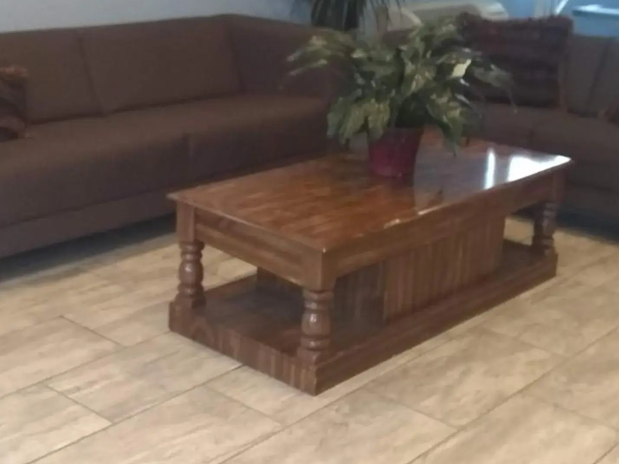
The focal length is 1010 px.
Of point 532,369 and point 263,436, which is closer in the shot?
point 263,436

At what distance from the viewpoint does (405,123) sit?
3236 mm

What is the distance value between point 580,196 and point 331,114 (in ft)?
4.91

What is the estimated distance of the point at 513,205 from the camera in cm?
351

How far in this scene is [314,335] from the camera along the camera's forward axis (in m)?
2.88

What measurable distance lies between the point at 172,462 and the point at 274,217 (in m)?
0.77

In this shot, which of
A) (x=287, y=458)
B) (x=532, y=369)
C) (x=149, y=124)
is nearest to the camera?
(x=287, y=458)

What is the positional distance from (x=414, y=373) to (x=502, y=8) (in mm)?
3848

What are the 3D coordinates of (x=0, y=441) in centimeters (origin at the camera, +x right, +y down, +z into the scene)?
(-78, 53, 254)

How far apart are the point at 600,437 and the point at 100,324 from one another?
1.55 m

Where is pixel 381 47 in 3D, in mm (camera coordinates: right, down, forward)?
(233, -602, 3288)

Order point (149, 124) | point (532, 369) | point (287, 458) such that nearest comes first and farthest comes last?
point (287, 458) → point (532, 369) → point (149, 124)

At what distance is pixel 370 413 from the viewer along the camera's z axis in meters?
2.81

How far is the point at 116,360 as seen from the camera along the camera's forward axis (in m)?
3.01

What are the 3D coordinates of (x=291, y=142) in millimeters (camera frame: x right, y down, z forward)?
(-79, -391, 4375)

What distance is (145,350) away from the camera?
309cm

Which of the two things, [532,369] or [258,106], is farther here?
[258,106]

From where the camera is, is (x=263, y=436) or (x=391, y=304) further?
(x=391, y=304)

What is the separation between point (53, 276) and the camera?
3.62 meters

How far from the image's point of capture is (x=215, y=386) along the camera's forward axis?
2.90 m

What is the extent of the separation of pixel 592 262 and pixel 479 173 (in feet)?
2.86

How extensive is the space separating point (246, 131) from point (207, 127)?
0.66 feet

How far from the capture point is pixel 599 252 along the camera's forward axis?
13.8 feet
